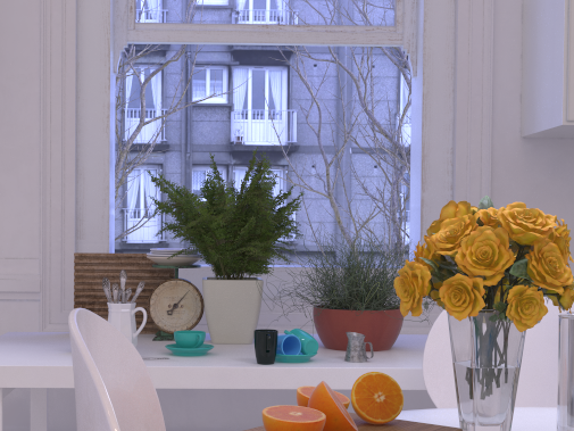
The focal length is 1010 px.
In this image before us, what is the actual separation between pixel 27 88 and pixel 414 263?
2146 millimetres

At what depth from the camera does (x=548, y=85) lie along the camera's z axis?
308cm

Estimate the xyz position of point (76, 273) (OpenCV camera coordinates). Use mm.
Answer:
(-614, 169, 2910)

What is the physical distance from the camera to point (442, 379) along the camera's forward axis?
2.10 m

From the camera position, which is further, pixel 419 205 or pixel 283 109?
pixel 283 109

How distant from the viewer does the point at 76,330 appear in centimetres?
94

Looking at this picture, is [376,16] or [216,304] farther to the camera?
[376,16]

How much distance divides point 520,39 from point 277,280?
111cm

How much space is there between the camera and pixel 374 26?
11.3 feet

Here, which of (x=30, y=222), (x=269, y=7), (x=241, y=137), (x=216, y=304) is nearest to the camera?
(x=216, y=304)

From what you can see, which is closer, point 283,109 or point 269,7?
point 269,7

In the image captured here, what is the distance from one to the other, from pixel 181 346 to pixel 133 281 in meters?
0.54

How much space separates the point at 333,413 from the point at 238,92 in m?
5.44

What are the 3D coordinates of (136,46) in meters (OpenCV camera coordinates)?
(-0.98, -1.10, 6.57)

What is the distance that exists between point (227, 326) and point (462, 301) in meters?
1.42

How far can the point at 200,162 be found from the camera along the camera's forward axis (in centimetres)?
659

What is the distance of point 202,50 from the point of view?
660 cm

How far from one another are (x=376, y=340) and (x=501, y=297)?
3.96 ft

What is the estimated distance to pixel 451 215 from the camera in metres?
1.44

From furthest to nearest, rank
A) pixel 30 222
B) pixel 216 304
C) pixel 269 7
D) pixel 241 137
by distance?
pixel 241 137, pixel 269 7, pixel 30 222, pixel 216 304

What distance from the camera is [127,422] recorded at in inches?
45.8

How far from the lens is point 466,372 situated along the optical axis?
1395mm

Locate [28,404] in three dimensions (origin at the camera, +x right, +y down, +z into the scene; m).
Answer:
(-0.84, 0.61, 3.20)
